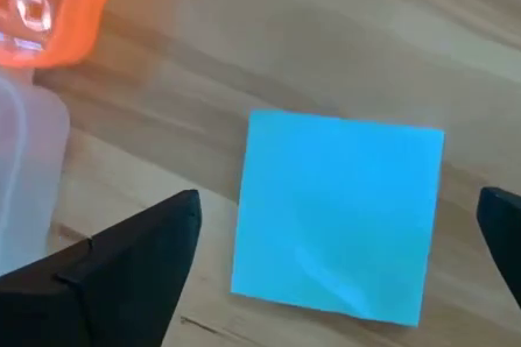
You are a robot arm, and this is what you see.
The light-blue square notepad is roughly 7.8 centimetres across.
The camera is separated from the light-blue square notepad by 15.1 centimetres.
